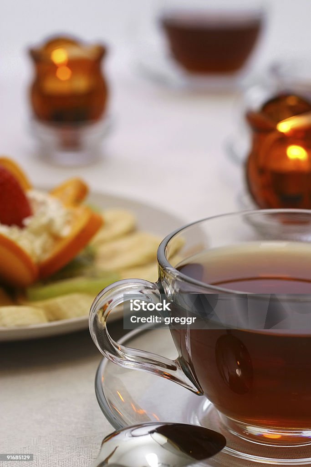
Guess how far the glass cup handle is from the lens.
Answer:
44.3cm
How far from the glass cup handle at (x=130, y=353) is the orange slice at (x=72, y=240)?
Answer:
12.8cm
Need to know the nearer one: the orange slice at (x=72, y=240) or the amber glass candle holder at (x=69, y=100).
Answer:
the orange slice
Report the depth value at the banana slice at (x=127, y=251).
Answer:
59.6cm
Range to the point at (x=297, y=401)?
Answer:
42.0cm
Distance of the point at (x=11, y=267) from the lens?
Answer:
53.1cm
